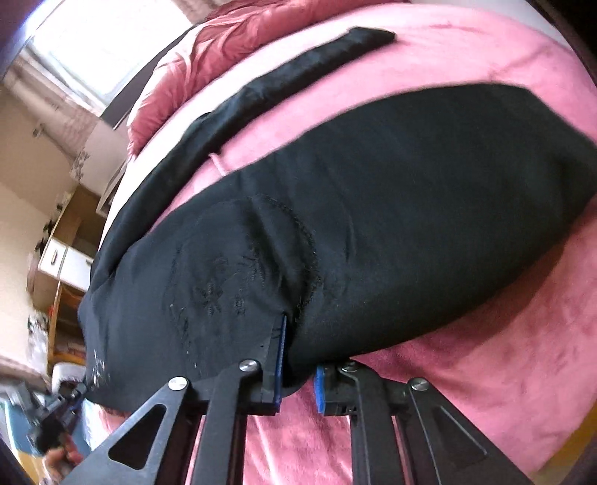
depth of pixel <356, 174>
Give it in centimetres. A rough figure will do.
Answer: roughly 14 cm
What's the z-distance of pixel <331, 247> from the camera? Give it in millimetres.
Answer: roughly 126 mm
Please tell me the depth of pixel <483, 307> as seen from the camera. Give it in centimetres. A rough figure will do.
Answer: roughly 9 cm
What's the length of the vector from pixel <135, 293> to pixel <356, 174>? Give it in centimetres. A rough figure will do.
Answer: roughly 26 cm
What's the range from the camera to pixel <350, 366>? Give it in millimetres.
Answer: roughly 84 mm
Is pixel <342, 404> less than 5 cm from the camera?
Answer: no
